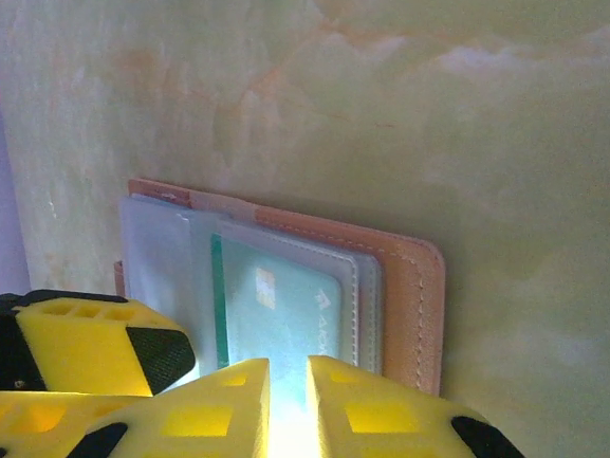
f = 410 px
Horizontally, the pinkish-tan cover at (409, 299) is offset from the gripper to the right.
